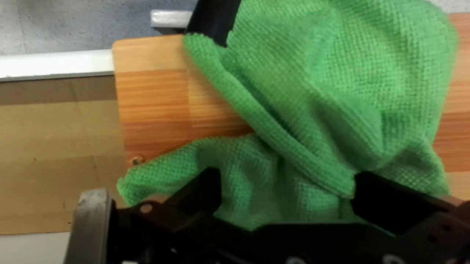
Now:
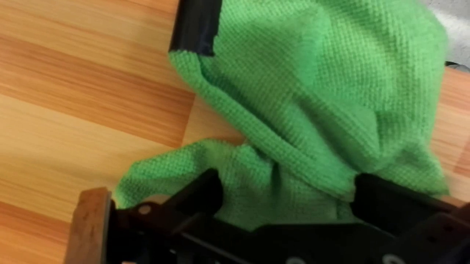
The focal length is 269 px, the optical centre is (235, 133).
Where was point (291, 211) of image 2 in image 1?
on the gripper
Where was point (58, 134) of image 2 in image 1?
hidden
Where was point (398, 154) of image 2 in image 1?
moved
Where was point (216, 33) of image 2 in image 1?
moved
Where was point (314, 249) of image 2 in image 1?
on the gripper
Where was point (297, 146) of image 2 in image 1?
moved
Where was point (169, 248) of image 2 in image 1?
on the gripper
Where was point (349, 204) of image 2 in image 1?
on the gripper
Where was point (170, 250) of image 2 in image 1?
on the gripper
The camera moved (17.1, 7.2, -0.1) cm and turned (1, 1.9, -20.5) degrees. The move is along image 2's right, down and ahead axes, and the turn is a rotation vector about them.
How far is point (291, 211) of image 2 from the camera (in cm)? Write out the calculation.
Match in image 1: it moves with the camera, so can't triangulate
Depth ≈ 9.3 cm
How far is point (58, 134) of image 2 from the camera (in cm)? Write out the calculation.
Match in image 1: hidden, so can't triangulate
Depth ≈ 16.5 cm
